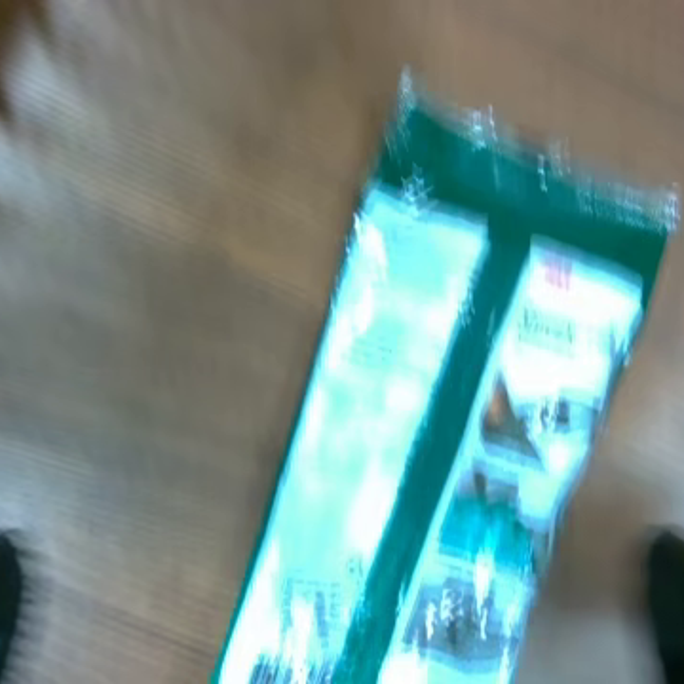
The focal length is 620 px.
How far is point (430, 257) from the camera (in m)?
0.252
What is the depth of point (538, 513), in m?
0.266
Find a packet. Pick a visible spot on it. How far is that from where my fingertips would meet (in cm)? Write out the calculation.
Where the fingertips would meet: pixel (333, 562), depth ≈ 9.5 cm
Packet: pixel (508, 246), depth ≈ 25.5 cm
Ahead = object depth - fingertip depth = 25.5 - 9.5 = 16.0 cm
Right of the fingertips ≈ 7.1 cm
Down from the fingertips ≈ -7.4 cm
Total distance = √(ahead² + right² + down²) = √(16.0² + 7.1² + (-7.4)²) = 19.0 cm
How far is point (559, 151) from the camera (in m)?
0.270
